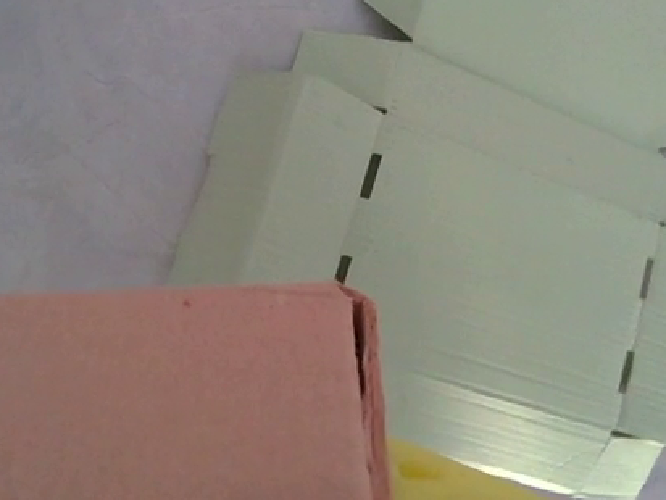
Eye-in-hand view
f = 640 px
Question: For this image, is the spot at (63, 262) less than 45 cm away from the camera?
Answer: Yes

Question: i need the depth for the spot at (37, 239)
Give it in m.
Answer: 0.249 m

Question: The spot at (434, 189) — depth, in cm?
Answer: 27.1 cm

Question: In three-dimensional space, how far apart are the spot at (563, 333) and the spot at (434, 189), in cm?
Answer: 8.8 cm

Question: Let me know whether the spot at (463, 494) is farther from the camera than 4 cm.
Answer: Yes

